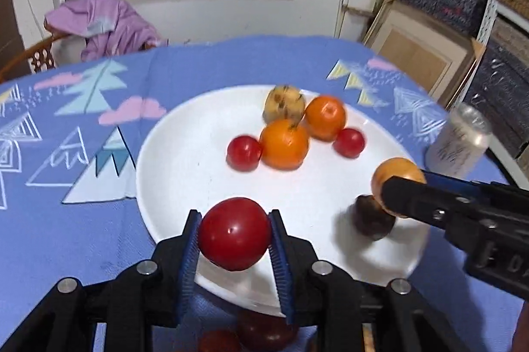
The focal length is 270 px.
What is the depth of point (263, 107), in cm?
30.4
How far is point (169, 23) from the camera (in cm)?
111.7
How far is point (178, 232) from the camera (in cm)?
17.6
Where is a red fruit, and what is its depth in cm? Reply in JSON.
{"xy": [234, 233], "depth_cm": 10.0}
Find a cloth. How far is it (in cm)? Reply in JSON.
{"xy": [35, 239], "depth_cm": 18.2}
